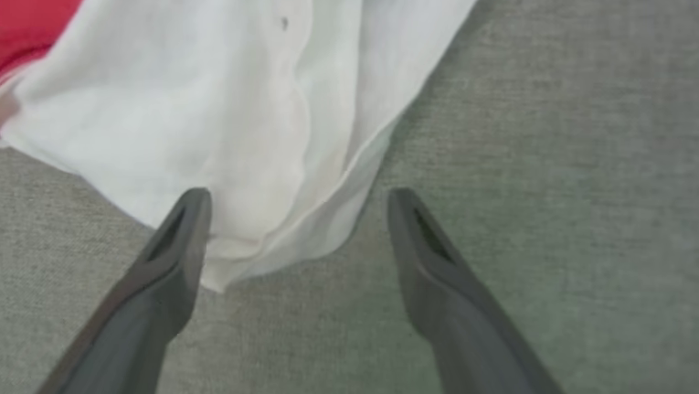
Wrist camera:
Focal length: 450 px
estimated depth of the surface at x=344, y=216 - 11.4cm
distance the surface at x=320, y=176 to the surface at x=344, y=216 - 1.5cm
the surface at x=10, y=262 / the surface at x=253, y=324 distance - 7.9cm
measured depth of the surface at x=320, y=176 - 10.3cm
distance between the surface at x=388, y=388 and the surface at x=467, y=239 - 4.4cm
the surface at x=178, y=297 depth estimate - 8.1cm
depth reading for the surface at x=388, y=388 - 12.2cm
